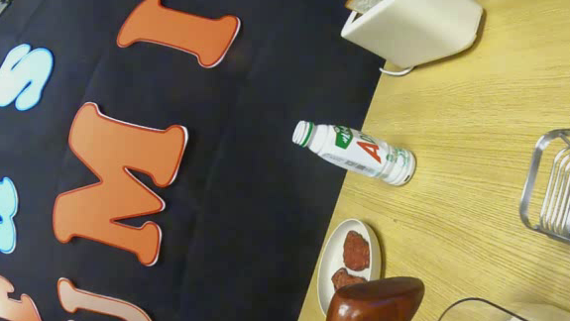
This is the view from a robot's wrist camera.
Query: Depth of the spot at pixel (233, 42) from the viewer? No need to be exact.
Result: About 722 mm.
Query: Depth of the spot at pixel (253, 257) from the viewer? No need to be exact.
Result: About 774 mm.
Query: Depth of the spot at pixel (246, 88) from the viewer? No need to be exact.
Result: About 739 mm.
